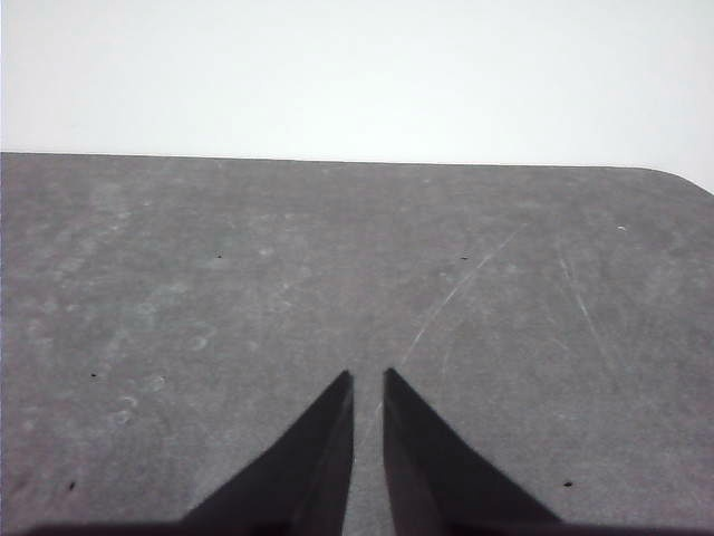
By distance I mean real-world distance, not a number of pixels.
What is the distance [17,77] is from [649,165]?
86.4 centimetres

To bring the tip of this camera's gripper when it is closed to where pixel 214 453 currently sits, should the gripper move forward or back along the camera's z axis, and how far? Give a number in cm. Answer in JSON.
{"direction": "forward", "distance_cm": 14.5}

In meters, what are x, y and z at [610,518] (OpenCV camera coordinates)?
(0.119, 0.123, 0.246)

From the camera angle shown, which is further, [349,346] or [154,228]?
[154,228]

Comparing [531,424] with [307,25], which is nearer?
[531,424]

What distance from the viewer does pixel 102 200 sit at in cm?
55.3

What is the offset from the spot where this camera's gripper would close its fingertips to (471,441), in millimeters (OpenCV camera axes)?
(58, 69, 160)

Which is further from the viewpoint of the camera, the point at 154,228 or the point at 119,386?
the point at 154,228

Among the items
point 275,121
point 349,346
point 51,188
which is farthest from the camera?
point 275,121

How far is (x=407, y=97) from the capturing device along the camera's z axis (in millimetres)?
665

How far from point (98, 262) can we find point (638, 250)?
50.8 centimetres

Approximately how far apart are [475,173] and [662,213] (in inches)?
9.17

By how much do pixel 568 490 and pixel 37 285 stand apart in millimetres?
401

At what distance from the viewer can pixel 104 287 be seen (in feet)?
1.31

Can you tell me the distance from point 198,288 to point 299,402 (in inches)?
6.08

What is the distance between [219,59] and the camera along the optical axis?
642mm

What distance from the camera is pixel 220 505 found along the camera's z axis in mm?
70

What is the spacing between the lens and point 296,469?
0.08 meters

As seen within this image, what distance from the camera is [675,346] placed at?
37.1cm

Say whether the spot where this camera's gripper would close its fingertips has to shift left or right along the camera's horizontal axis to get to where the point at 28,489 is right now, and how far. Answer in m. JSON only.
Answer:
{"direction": "left", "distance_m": 0.164}

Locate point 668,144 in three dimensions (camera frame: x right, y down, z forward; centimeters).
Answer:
(41.9, -16.8, 69.9)

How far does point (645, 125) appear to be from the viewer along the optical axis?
2.250ft

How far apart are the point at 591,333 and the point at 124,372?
0.33 metres

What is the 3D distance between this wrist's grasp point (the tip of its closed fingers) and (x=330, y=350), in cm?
22.8

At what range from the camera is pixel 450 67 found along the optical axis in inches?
25.46

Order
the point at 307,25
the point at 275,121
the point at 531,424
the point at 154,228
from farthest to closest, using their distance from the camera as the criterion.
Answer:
the point at 275,121 > the point at 307,25 > the point at 154,228 > the point at 531,424

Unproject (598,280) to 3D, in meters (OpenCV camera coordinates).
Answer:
(0.207, 0.013, 0.449)
